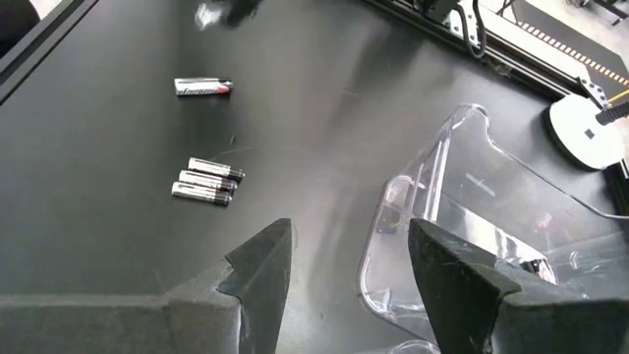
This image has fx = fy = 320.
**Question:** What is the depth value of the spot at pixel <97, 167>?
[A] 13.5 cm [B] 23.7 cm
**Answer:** B

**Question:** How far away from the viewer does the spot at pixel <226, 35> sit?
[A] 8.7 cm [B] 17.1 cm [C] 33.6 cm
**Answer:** C

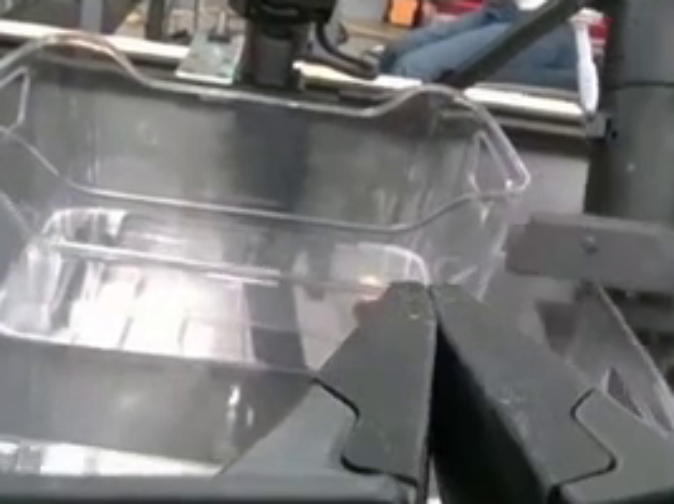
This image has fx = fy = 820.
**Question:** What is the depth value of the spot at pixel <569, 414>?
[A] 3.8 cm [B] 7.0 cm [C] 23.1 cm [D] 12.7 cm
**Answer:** B

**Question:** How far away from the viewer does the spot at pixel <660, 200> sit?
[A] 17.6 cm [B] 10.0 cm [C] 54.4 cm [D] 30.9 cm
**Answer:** D

